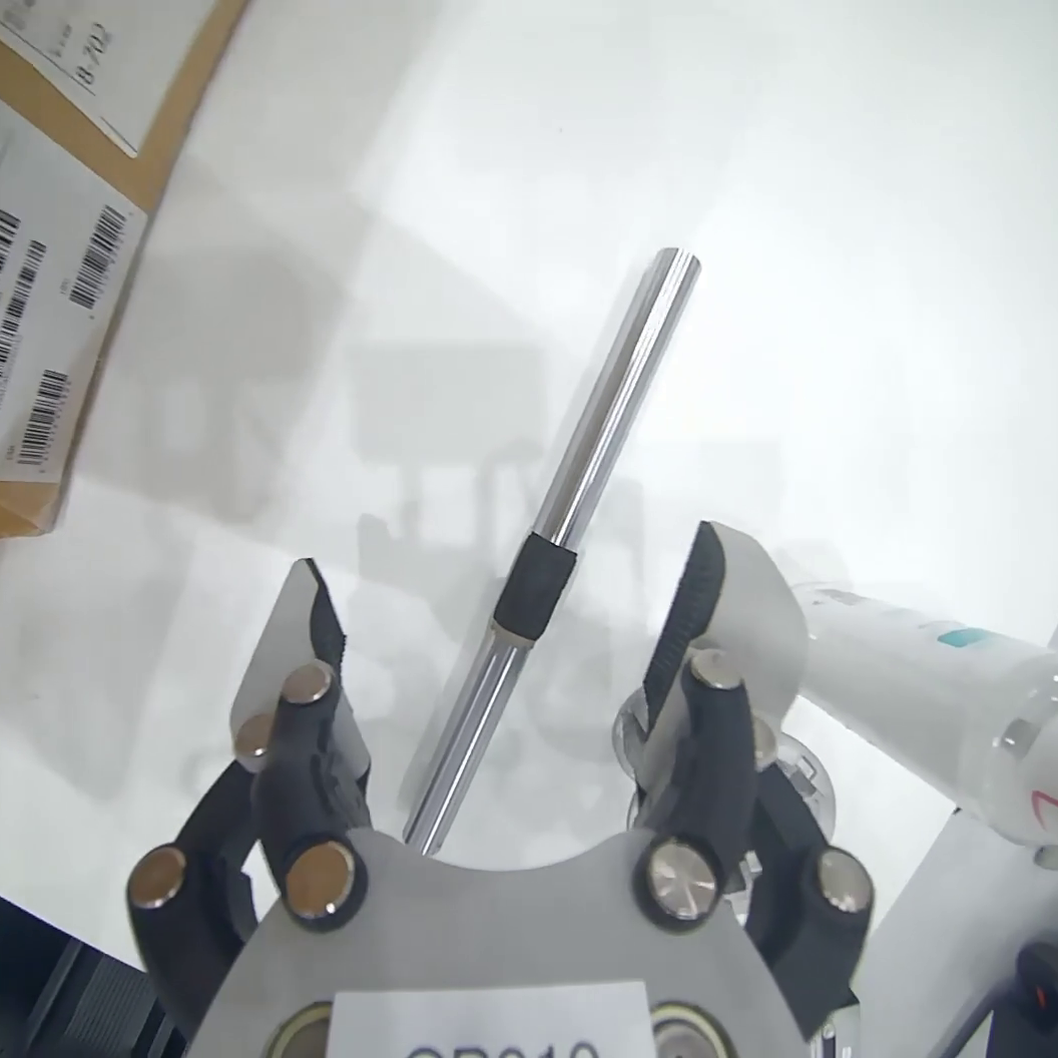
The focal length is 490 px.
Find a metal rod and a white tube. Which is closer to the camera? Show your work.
Metal rod: at (603, 396), depth ≈ 16.5 cm
White tube: at (899, 651), depth ≈ 11.9 cm
Compare the depths: 11.9 < 16.5
Closer to the camera: white tube
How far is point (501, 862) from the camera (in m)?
0.193
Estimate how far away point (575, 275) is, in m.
0.167
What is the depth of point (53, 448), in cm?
16.4
